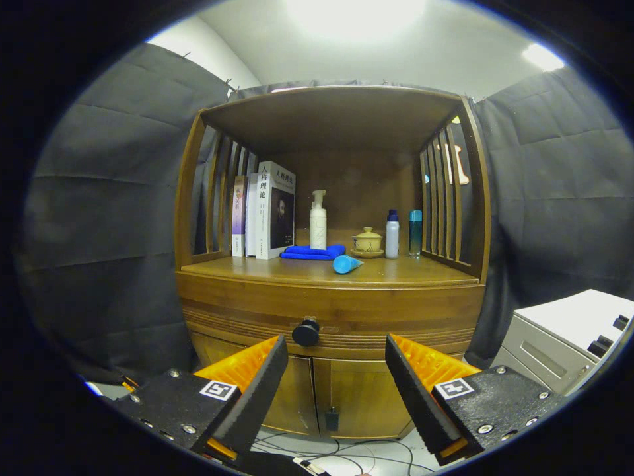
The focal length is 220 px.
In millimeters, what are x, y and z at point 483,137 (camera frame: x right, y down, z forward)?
(936, -693, 833)

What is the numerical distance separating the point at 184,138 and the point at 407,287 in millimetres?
1213

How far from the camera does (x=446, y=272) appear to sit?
327mm

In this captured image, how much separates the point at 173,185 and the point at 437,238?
107.3 cm

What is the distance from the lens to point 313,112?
15.74 inches

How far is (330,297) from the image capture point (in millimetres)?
293

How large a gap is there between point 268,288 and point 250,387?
0.239m

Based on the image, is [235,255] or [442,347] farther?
[235,255]

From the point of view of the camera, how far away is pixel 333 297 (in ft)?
0.957

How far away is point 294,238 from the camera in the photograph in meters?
0.660

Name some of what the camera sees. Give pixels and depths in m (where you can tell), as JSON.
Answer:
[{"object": "lidded tea bowl", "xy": [368, 241], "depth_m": 0.508}, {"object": "white pump bottle", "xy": [318, 221], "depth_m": 0.549}, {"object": "folded blue cloth", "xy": [314, 252], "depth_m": 0.502}, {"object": "countertop", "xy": [395, 272], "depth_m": 0.355}, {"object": "white cabinet", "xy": [567, 331]}, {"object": "light blue tube", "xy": [346, 264], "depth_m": 0.339}]

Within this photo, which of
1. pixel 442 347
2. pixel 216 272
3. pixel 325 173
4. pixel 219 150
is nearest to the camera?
pixel 442 347

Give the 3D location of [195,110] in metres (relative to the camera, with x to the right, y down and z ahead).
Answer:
(-0.726, -0.845, 0.883)

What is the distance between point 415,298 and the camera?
0.890 feet

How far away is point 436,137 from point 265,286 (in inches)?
21.77

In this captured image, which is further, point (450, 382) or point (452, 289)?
point (452, 289)

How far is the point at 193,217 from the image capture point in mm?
921

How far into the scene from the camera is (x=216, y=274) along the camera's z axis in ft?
1.110
